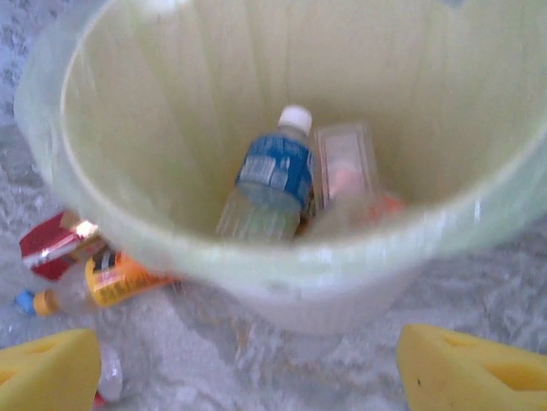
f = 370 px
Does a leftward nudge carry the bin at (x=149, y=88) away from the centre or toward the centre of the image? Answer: Away from the centre
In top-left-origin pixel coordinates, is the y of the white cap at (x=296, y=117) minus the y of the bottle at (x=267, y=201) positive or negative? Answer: Negative
